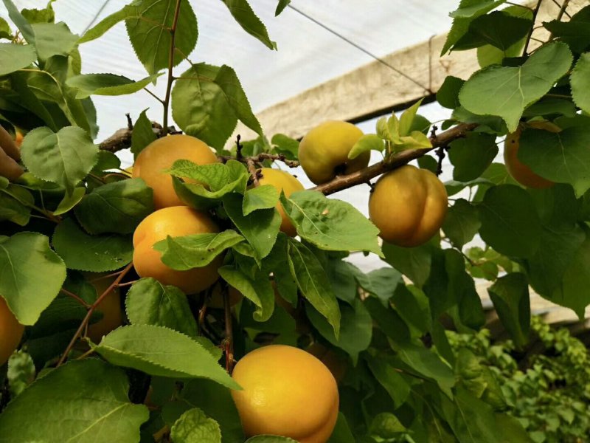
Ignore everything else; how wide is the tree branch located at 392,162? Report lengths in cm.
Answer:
0.9 cm
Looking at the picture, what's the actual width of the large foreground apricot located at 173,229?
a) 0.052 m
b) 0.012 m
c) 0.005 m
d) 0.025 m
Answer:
a
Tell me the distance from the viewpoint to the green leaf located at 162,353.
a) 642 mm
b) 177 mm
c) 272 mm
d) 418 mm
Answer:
d
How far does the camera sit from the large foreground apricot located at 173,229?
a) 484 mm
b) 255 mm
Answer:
a
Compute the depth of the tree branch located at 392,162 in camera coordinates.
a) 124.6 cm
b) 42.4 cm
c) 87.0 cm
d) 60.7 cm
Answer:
d
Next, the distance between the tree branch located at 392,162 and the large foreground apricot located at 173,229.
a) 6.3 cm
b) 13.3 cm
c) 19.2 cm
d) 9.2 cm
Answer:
c
